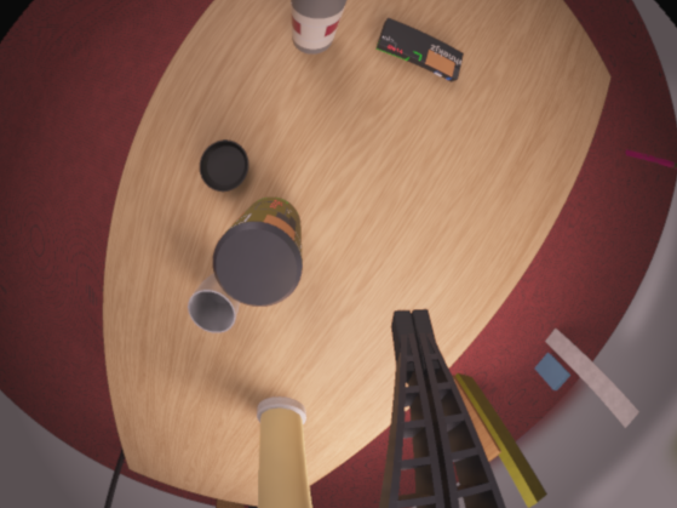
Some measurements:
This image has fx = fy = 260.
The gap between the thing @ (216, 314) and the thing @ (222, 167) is 9.4 centimetres.
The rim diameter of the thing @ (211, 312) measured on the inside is 5.2 centimetres.
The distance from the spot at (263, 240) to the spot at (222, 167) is 14.2 centimetres.
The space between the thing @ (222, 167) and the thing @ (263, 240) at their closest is 2.5 centimetres.
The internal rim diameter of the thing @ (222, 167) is 5.3 centimetres.
